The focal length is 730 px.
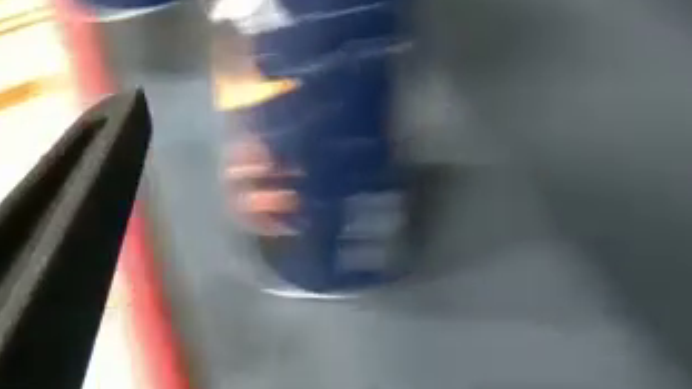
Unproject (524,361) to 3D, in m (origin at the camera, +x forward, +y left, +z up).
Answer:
(0.252, -0.061, -0.057)

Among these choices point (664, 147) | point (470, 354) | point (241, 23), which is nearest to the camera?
point (241, 23)

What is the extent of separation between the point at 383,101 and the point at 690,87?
0.199 metres

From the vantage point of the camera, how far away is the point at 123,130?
0.112 m

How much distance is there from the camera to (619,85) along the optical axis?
0.335 meters

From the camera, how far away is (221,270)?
0.899 ft

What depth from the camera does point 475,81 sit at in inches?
13.30

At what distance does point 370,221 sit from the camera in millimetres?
236

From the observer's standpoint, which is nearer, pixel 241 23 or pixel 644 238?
pixel 241 23

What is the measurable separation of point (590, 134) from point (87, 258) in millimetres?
263

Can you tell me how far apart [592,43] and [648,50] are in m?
0.027

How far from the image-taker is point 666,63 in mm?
342

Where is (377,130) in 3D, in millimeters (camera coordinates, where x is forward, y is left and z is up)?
(213, -9, 19)

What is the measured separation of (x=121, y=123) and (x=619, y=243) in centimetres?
22.8

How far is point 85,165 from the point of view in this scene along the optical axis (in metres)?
0.103

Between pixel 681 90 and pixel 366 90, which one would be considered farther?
pixel 681 90

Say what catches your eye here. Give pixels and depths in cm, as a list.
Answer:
- standing chip can (274,27): 18.5 cm

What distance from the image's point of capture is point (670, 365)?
0.824 feet
